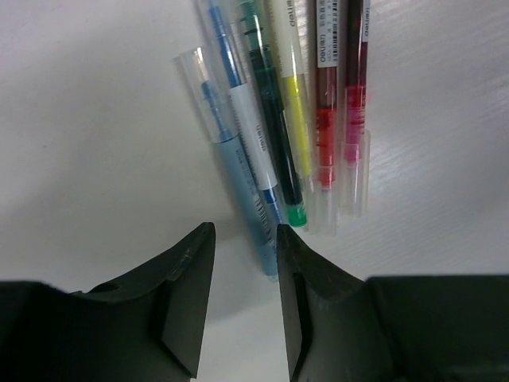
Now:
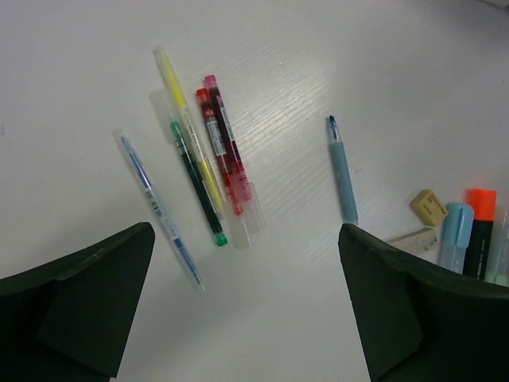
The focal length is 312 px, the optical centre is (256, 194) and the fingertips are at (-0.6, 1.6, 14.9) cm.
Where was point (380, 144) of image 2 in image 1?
out of view
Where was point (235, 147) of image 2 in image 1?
[363, 56]
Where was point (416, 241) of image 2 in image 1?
out of view
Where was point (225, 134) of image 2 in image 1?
[355, 22]
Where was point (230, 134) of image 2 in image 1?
[363, 26]
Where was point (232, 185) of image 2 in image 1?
[332, 129]
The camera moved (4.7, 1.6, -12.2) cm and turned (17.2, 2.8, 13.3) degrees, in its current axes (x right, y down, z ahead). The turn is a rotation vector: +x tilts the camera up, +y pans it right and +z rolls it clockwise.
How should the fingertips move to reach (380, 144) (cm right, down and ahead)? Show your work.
In image 1: out of view, so can't triangulate
Depth: about 30.3 cm
Right of the camera: about 12.2 cm
Down from the camera: about -5.0 cm
From the fingertips = (right, down, depth) - fingertips = (12.2, -5.0, 30.3) - (-0.6, 1.6, 14.9) = (12.8, -6.6, 15.4) cm
Is that point where the fingertips would close? no
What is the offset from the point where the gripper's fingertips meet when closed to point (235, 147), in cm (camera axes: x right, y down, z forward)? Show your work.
In image 1: (363, 56)
Lens distortion: small
Without the rotation = (363, 56) rotated by (-17.2, -2.8, -13.3) degrees = (317, 141)
Disparity in x = 317 - 235 = 82 px
Pixels from centre = 317 - 256 = 61 px
Depth = (focal length * move right - pixels from centre * move ahead) / disparity = (312 * 4.7 - 61 * (-12.2)) / 82 = (1466.4 - (-744.2)) / 82 = 2210.6 / 82 = 27.0 cm
Right of the camera = (x - centre x) * depth / focal length = (235 - 256) * 27.0 / 312 = -1.8 cm
Down from the camera = (y - centre y) * depth / focal length = (147 - 194) * 27.0 / 312 = -4.1 cm
From the fingertips = (right, down, depth) - fingertips = (-1.8, -4.1, 27.0) - (-0.6, 1.6, 14.9) = (-1.2, -5.7, 12.1) cm
Is that point where the fingertips would close? no
